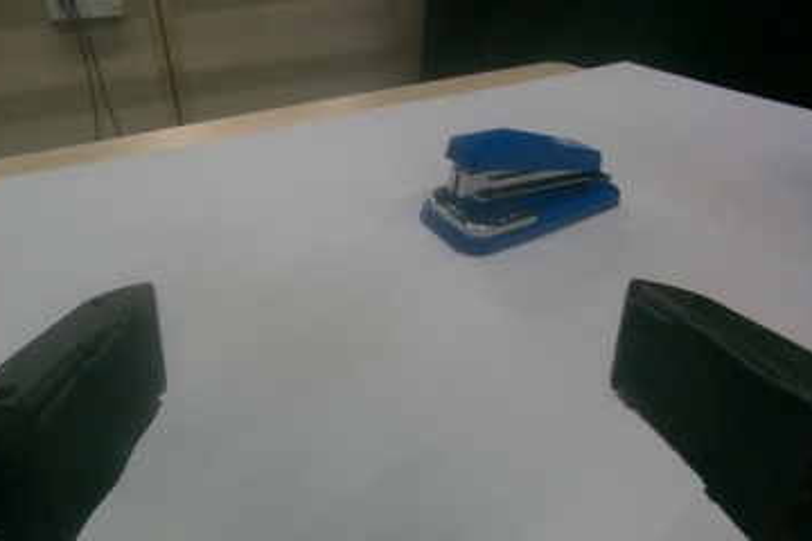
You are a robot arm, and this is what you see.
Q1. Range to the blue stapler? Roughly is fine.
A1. about 0.30 meters

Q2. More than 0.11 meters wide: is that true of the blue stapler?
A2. no

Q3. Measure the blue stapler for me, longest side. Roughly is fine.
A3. about 0.12 meters

